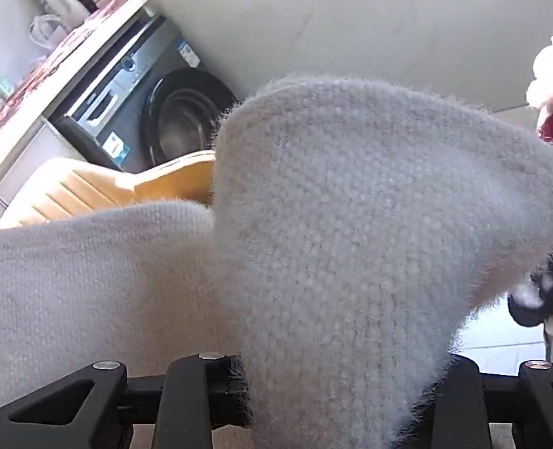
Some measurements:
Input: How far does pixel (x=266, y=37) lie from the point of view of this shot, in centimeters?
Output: The distance between the lens and pixel (x=266, y=37) is 164.2 centimeters.
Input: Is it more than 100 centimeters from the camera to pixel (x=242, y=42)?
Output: Yes
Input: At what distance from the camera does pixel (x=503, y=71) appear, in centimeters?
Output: Pixel (x=503, y=71) is at a depth of 143.1 centimeters.
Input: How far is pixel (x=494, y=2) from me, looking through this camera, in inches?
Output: The z-distance from the camera to pixel (x=494, y=2) is 49.6 inches.
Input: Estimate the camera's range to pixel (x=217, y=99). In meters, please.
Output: The estimated depth of pixel (x=217, y=99) from the camera is 1.823 meters.
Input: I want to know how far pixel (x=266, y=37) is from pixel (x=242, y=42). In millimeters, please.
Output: The distance separating pixel (x=266, y=37) and pixel (x=242, y=42) is roughly 99 millimeters.
